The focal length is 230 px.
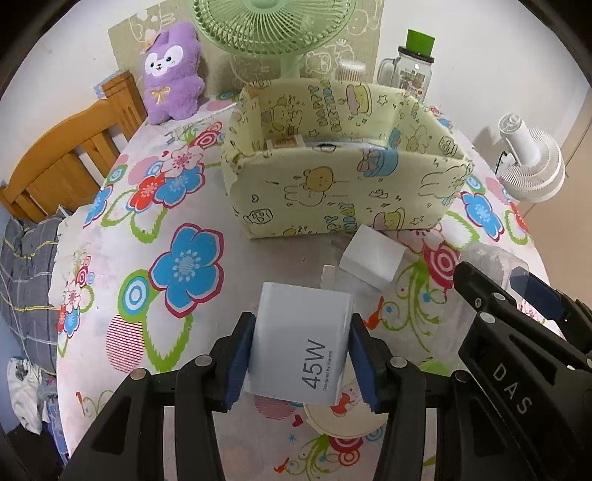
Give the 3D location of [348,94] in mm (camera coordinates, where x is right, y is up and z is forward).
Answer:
(58, 191, 210)

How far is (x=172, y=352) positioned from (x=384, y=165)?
0.724ft

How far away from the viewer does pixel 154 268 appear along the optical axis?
0.199 metres

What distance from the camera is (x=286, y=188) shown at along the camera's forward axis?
0.150 metres

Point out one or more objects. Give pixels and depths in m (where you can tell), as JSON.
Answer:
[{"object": "green lid", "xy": [420, 43]}, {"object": "green fan", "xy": [273, 26]}, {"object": "purple plush rabbit", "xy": [171, 74]}, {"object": "desk", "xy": [177, 259], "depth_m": 0.204}, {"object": "small white block", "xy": [372, 259], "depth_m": 0.177}, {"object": "yellow cartoon-printed storage box", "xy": [333, 192], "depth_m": 0.156}]

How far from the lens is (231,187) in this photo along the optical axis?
143mm

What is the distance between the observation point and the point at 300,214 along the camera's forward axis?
0.591 feet

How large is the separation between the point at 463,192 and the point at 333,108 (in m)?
0.212

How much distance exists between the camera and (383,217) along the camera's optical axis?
7.40 inches

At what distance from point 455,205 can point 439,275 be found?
115mm

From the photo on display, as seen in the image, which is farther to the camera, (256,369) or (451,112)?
(451,112)

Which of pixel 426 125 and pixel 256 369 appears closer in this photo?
pixel 256 369

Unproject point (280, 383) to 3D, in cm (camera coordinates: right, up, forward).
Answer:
(-0.8, -5.5, 9.0)

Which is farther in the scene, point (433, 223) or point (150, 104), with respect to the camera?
point (150, 104)

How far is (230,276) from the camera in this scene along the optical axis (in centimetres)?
19.6

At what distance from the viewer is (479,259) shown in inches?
4.58

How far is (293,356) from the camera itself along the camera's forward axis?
9.5 centimetres

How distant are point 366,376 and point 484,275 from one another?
0.082 m
